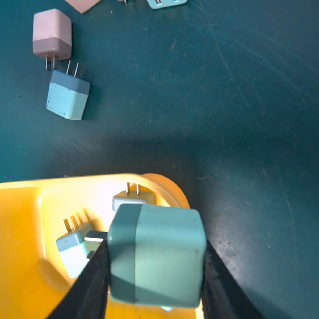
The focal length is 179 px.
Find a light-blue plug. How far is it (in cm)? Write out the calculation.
Location: (166, 257)
Opposite edges: (108, 251), (204, 262)
Span in the image = sqrt((204 - 108)^2 + (262 - 251)^2) = 97 px
True span: about 4.3 cm
Depth = focal length * true span / span in the image = 179 * 4.3 / 97 = 7.9 cm
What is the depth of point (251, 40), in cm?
16.1
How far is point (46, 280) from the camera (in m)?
0.25
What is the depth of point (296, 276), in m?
0.16
